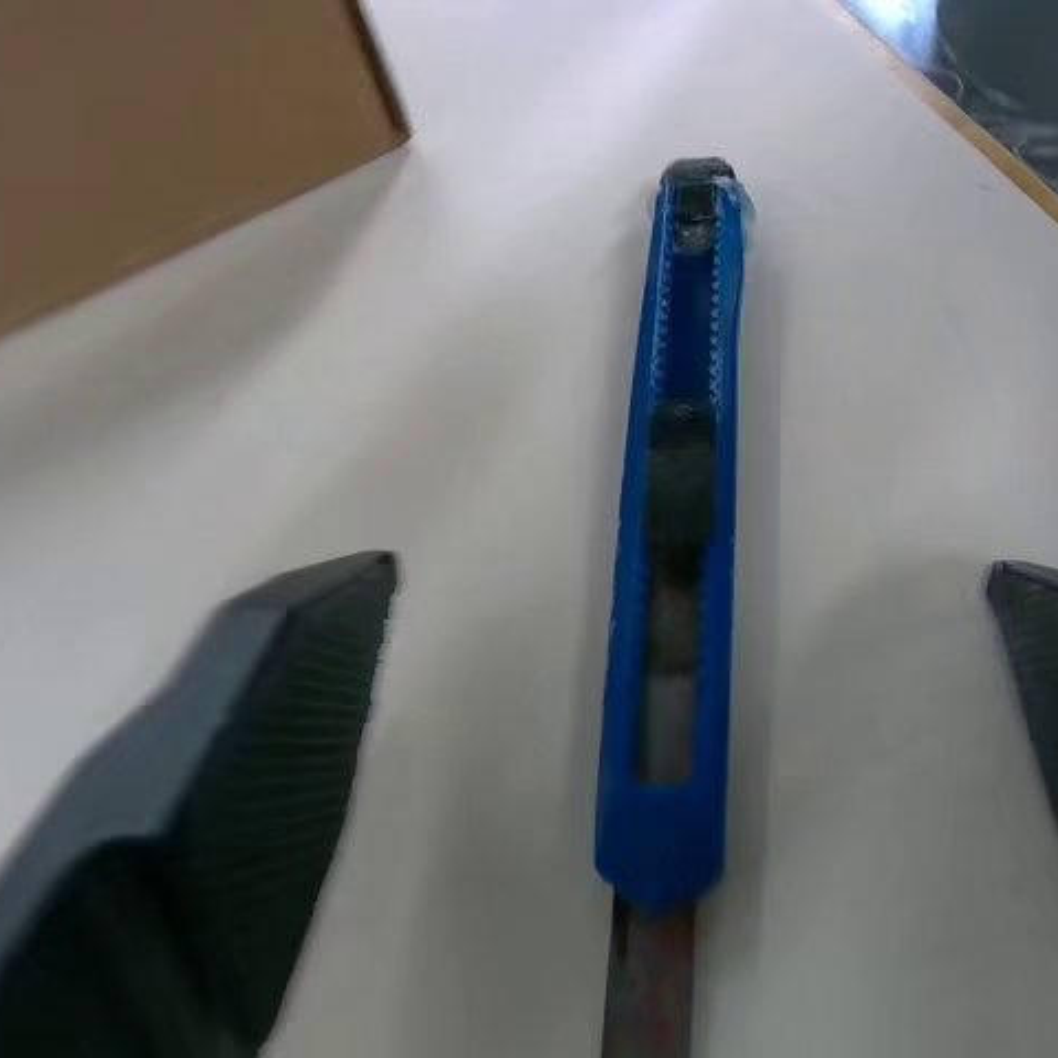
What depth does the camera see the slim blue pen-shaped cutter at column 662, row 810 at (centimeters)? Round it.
9 centimeters
